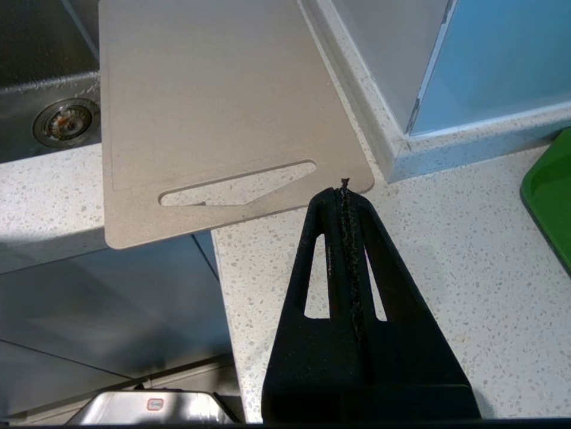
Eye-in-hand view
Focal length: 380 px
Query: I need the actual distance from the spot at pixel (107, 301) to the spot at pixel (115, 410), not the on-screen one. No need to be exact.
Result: 43 cm.
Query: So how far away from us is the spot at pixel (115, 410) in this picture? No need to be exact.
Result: 78 cm.
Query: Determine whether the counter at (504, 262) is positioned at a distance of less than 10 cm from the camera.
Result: No.
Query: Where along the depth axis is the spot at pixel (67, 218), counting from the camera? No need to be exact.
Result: 36 cm.
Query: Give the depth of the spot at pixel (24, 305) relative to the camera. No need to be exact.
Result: 44 cm.
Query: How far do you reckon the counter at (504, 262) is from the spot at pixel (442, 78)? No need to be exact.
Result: 16 cm.
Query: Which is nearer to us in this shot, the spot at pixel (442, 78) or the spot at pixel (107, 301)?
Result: The spot at pixel (442, 78).
